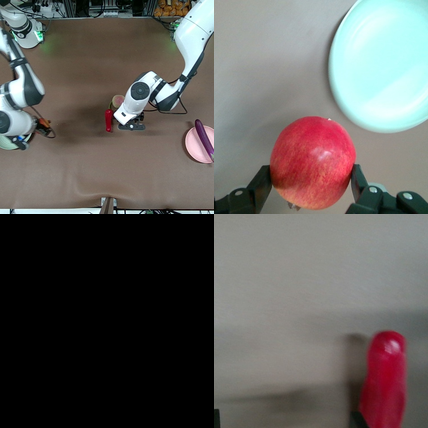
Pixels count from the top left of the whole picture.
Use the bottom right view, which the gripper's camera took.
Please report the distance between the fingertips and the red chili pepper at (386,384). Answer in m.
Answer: 0.090m
